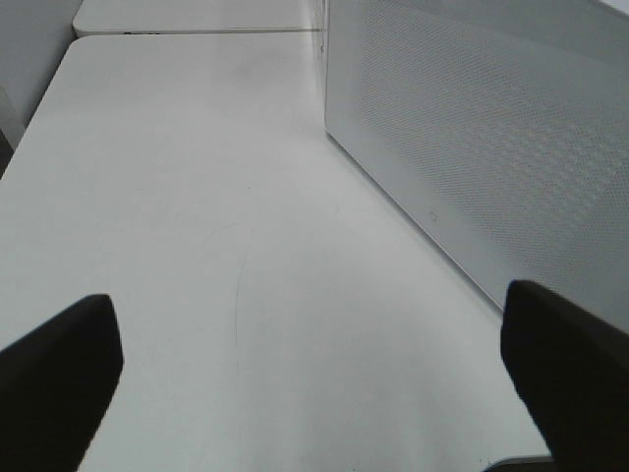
Prompt: Depth-wise, the spot at x=142, y=358 or the spot at x=289, y=50: which comes first?
Response: spot at x=142, y=358

Prompt: Could you check if the spot at x=281, y=224 is closer to the camera than 840 millimetres? Answer yes or no.
Response: Yes

Prompt: I wonder if the spot at x=407, y=445 is further away from the camera than the spot at x=330, y=247. Answer yes or no.
Response: No

Prompt: From the camera, how far is the spot at x=117, y=230 (mm)? No need to be exact.
Response: 473

Prompt: How far off is the spot at x=206, y=65 from whoever took this picture (mm)? No need to be exact.
Response: 664

